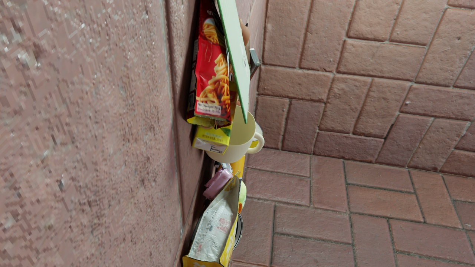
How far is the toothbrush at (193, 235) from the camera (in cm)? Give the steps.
Edge pixels: (210, 199), (190, 241)
Actual span parallel to the image plane ≈ 10.5 cm
Apparent span = √((210 − 190)² + (241 − 199)²) = 47 px
Focal length ≈ 340 px
Depth = focal length × actual span / apparent span = 340 × 10.5 / 47 = 76.0 cm
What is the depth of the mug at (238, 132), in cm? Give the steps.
Edge pixels: (250, 113), (218, 162)
Actual span parallel to the image plane ≈ 11.6 cm
Apparent span = √((250 − 218)² + (162 − 113)²) = 59 px
Depth = focal length × actual span / apparent span = 340 × 11.6 / 59 = 66.8 cm
